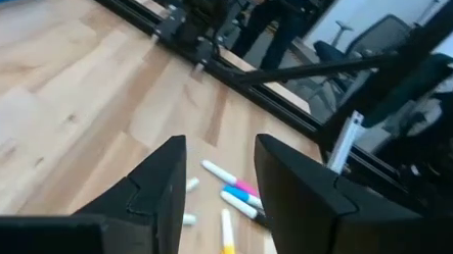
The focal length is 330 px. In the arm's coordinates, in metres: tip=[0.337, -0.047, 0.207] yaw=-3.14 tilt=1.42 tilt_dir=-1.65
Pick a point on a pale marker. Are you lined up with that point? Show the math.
Pale marker: pixel (246, 209)
Going straight down, the gripper lands: below the picture
Gap right in the picture ≈ 0.182 m
Gap up in the picture ≈ 0.211 m
Picture right, in the arm's axes = (cos(yaw), sin(yaw)) = (cos(-3.14), sin(-3.14)) = (-1.000, -0.002)
Picture up, in the arm's axes = (-sin(yaw), cos(yaw)) = (0.002, -1.000)
Move = gap right · picture right + gap up · picture up = 0.182 · (-1.000, -0.002) + 0.211 · (0.002, -1.000) = (-0.182, -0.211) m
Goal = tip + move = (0.337, -0.047) + (-0.182, -0.211) = (0.155, -0.258) m
Length of the move = √((-0.182)² + (-0.211)²) = 0.279 m
Lined up (within 0.02 m)? 0.279 ≥ 0.02, so no
